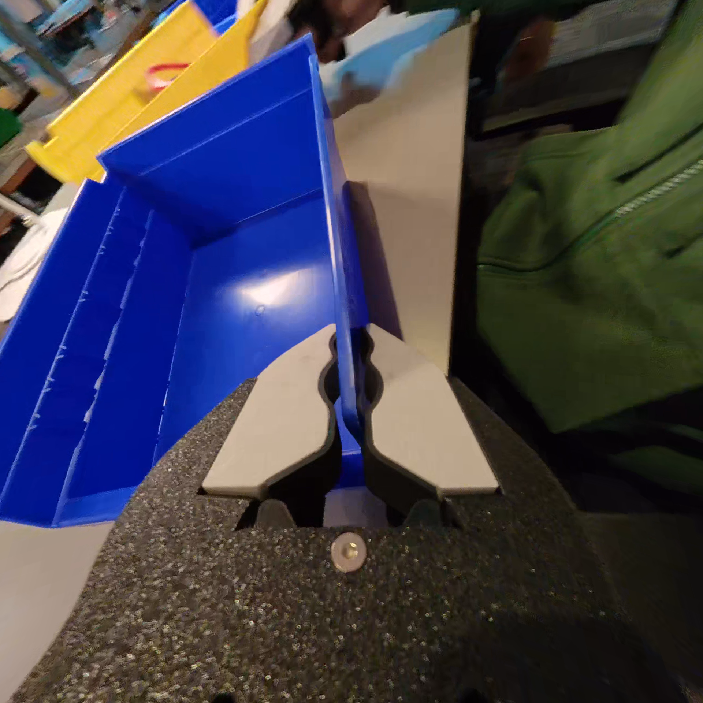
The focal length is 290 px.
Can you tell how far the surface at (629, 404) is from the camera?
about 206mm
Can you tell how far the green garment at (592, 289) is from the camera?
about 228mm
Can you tell how far the surface at (522, 295) is from the camera?
about 279mm
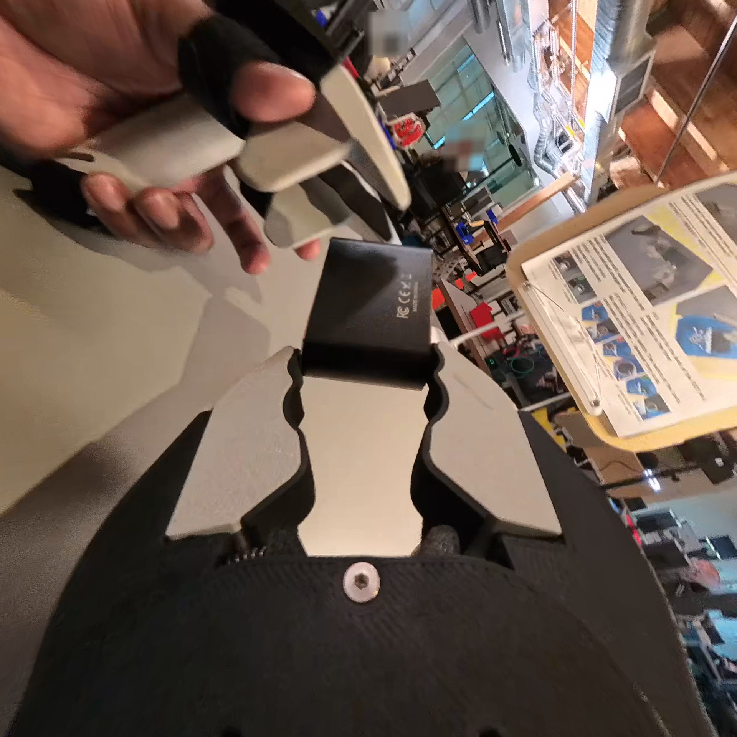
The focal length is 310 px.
Can you tell how far the surface at (255, 68) is from the camera?
about 110mm
Can you tell how far the grey table at (99, 319) is from the camera?
about 144mm
Can you tell how far the black switch at (369, 307) is from the camera?
about 130mm
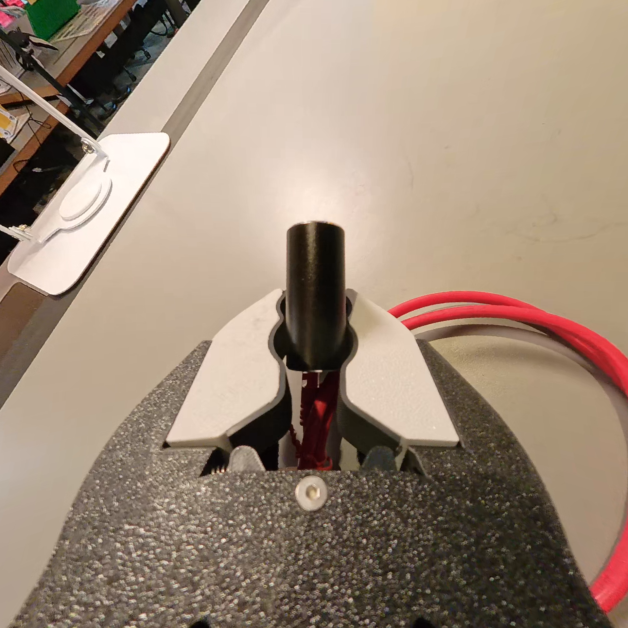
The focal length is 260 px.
Can you tell how far the surface at (546, 267) is from the camera?
about 138mm
Can you tell how far the beige table at (408, 136) is from the camera?
about 201mm
Can you tell how far the black switch at (314, 265) is from the camera?
about 88mm
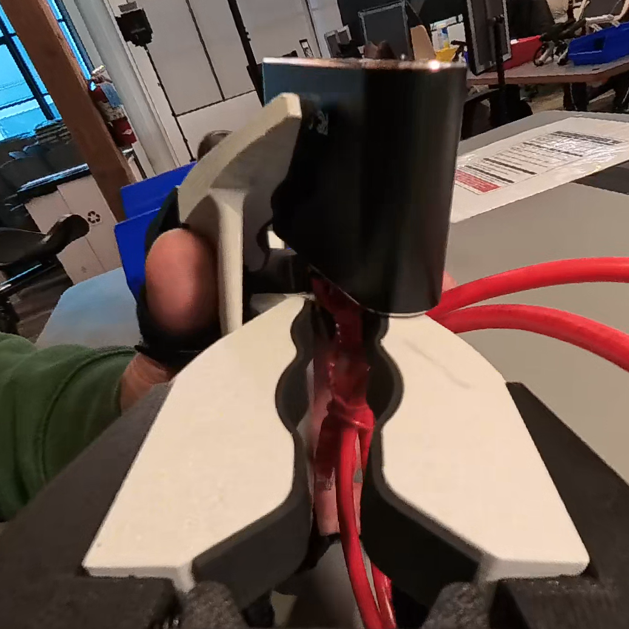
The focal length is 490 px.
Can you tell how far the printed sheet at (558, 153) is from the camera?
about 557mm
Can you tell how far the surface at (491, 379) is from the camera?
about 93mm
Can you tell how far the surface at (255, 127) is from the camera?
about 115mm
